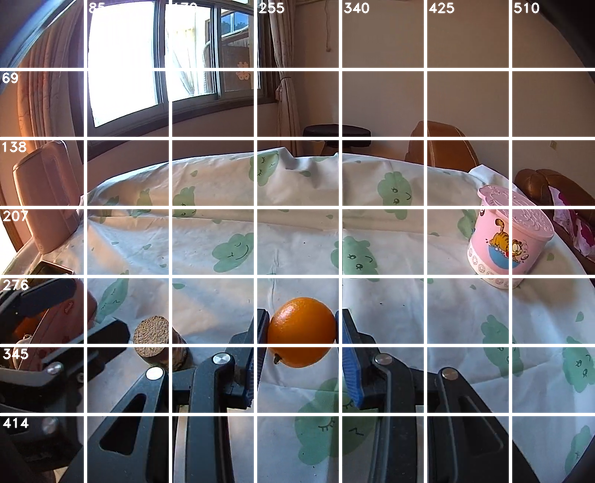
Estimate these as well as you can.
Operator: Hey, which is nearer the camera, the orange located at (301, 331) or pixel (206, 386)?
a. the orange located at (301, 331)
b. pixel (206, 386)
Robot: b.
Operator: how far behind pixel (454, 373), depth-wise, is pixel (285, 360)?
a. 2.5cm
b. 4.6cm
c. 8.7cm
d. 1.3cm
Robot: b.
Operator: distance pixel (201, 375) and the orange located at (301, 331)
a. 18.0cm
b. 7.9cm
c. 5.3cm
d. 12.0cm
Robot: c.
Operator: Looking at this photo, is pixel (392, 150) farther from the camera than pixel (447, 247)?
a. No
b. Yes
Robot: b.
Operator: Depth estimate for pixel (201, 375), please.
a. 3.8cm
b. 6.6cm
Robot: b.
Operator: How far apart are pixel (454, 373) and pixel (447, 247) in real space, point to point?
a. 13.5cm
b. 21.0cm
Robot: b.
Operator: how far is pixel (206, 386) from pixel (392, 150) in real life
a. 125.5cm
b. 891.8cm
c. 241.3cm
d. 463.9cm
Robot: c.
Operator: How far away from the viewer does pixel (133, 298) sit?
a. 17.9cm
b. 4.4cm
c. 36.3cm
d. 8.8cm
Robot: a.
